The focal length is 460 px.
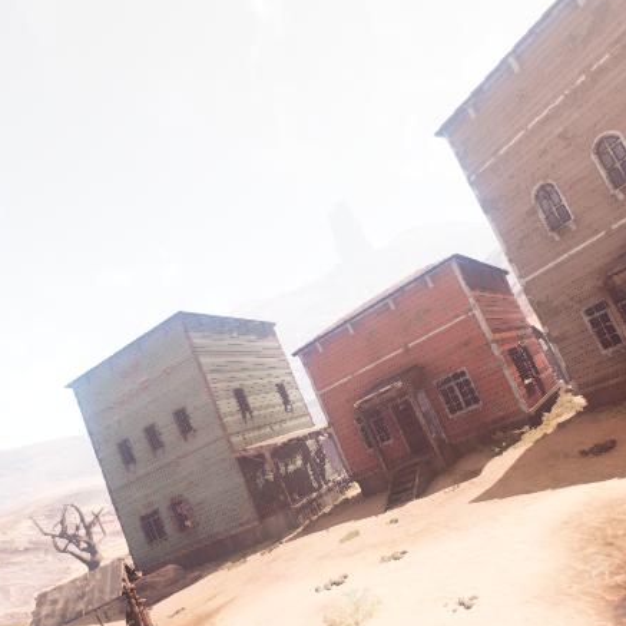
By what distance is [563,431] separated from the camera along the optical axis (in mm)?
12405

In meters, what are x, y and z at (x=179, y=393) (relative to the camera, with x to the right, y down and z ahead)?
(-6.21, 3.90, 21.90)

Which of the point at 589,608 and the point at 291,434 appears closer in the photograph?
the point at 589,608

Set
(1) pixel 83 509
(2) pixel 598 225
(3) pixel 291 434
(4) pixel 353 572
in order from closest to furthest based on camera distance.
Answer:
(4) pixel 353 572
(2) pixel 598 225
(3) pixel 291 434
(1) pixel 83 509

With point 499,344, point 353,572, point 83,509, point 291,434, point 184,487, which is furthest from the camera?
point 83,509

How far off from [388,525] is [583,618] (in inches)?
324

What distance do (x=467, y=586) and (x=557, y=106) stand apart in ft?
43.6

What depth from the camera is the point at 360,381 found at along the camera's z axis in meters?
18.9

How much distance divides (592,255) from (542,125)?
4.19m

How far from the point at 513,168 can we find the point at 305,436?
1444 cm

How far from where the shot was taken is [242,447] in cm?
2098

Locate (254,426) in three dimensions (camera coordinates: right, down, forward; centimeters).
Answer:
(-287, 571, 2253)

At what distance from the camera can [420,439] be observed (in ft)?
60.3

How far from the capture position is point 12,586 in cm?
3426

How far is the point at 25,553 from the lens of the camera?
4094 centimetres

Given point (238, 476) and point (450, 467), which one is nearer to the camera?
point (450, 467)

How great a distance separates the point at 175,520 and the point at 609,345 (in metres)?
19.7

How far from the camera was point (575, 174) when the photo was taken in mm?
13295

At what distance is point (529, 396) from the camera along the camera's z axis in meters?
16.0

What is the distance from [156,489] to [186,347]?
23.4 feet

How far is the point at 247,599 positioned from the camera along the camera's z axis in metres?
10.8

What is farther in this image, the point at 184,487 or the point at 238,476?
the point at 184,487

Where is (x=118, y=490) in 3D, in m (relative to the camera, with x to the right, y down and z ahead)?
(-9.81, 9.11, 23.25)
